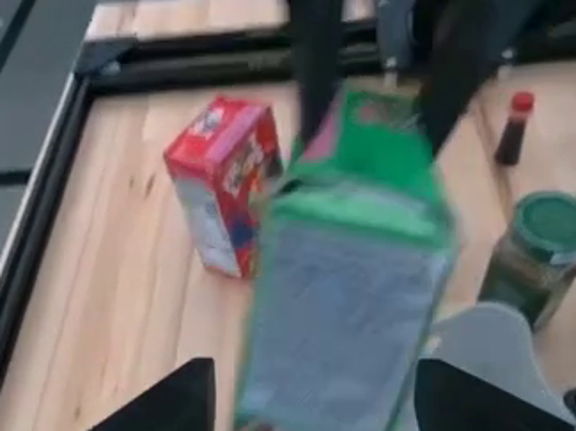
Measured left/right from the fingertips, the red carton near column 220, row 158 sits 4 cm left.
